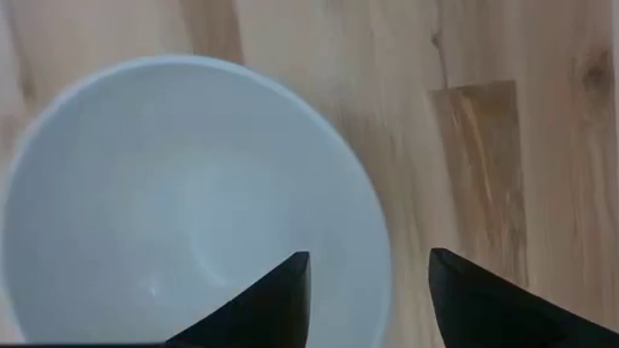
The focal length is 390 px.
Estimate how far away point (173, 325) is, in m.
0.20
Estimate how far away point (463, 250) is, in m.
0.20
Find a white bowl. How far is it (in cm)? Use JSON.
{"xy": [188, 177], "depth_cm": 19.6}
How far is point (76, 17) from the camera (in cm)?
20.4
